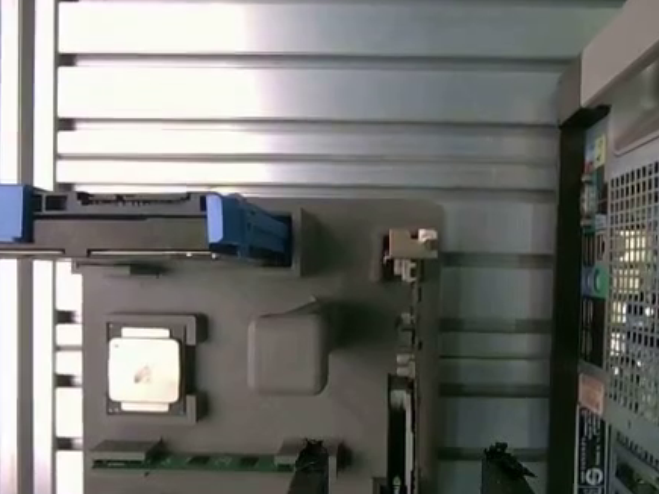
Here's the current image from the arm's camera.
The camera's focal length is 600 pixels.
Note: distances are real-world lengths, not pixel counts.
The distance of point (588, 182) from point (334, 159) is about 15.0 centimeters.
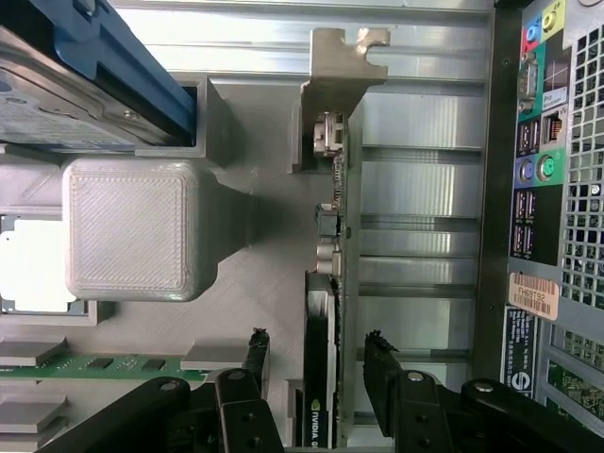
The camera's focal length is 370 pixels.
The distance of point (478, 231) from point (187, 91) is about 17.1 centimeters.
